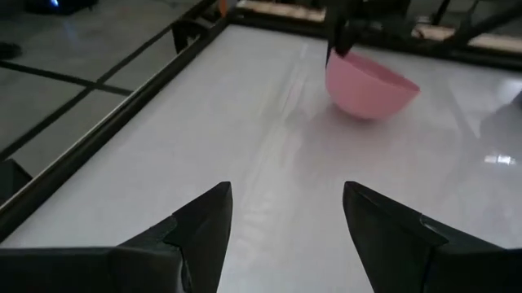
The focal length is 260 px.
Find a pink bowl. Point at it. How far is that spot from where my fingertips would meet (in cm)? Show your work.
Where the fingertips would meet: at (288, 194), depth ≈ 11.0 cm
Pink bowl: at (370, 92), depth ≈ 36.3 cm
Ahead = object depth - fingertip depth = 36.3 - 11.0 = 25.3 cm
Right of the fingertips ≈ 13.8 cm
Down from the fingertips ≈ -9.7 cm
Straight-line distance = sqrt(ahead^2 + right^2 + down^2) = sqrt(25.3^2 + 13.8^2 + (-9.7)^2) = 30.4 cm
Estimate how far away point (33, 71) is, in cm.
200.4
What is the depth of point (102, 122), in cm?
40.8
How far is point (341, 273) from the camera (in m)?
0.275
